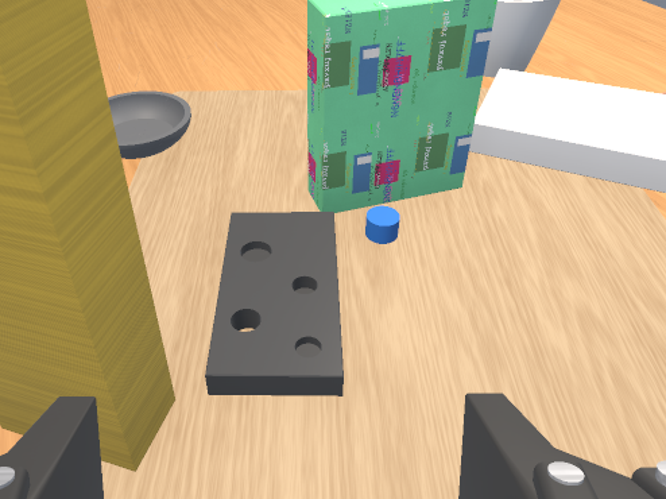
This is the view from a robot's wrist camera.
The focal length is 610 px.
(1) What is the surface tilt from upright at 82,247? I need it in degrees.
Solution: 0
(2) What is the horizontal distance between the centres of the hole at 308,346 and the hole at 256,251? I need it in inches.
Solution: 2.9
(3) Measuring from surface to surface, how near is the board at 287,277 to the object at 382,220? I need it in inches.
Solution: 0.8
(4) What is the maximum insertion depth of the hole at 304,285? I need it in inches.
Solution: 0.3
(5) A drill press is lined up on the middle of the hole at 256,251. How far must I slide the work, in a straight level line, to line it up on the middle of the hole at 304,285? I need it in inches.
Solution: 1.5
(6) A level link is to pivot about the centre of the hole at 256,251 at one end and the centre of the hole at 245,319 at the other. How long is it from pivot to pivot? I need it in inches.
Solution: 2.0
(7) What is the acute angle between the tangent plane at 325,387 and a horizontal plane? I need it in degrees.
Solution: 90
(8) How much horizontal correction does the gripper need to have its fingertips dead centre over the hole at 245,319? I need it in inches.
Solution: 5.7
